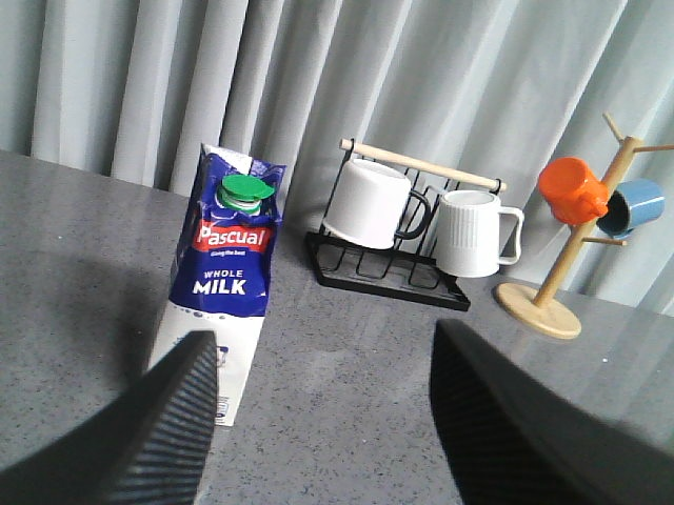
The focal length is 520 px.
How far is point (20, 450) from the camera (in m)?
0.33
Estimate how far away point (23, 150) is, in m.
0.75
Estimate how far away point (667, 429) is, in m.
0.60
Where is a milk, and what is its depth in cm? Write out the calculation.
Pixel: (233, 278)
Edge pixels: (172, 273), (268, 299)
Apparent size = sqrt((268 - 172)^2 + (299 - 273)^2) = 99 px
Real size: about 6.8 cm
Distance from the camera = focal length * real size / apparent size = 520 * 6.8 / 99 = 35.7 cm
